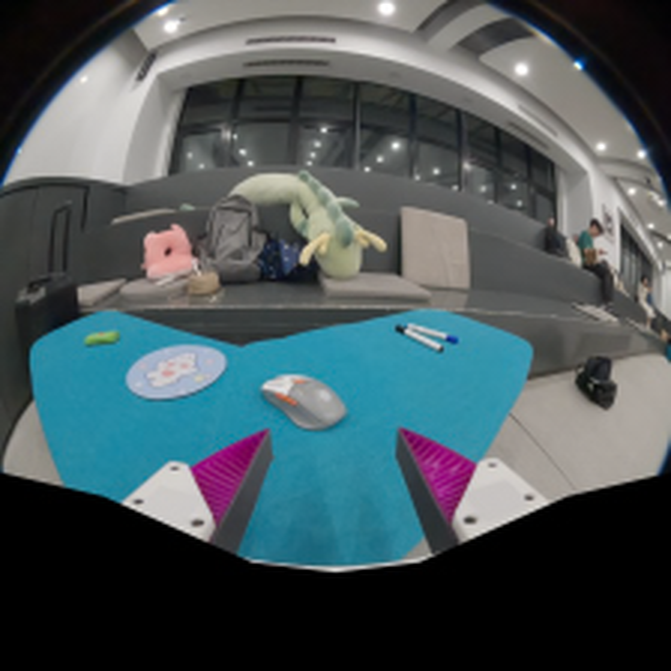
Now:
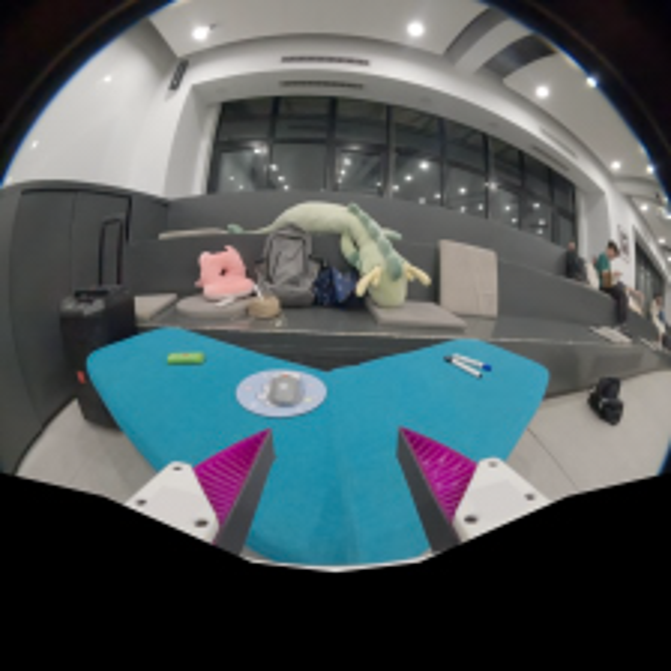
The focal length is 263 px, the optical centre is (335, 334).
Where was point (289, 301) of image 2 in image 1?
[230, 276]
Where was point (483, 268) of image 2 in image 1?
[452, 236]
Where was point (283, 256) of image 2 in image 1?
[226, 229]
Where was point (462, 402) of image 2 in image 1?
[411, 383]
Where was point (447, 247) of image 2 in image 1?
[410, 214]
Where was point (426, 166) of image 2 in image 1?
[398, 145]
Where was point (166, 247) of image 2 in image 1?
[116, 231]
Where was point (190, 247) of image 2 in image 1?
[139, 229]
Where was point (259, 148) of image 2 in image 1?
[221, 129]
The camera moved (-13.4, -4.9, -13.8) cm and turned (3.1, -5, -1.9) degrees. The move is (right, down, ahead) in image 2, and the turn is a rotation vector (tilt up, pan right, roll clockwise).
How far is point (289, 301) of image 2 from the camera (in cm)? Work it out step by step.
Same point in image 1: (230, 276)
Lens distortion: too large to triangulate
Depth ≈ 133.2 cm
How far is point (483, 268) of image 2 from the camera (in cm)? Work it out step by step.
Same point in image 1: (452, 236)
Lens distortion: too large to triangulate
Depth ≈ 150.8 cm
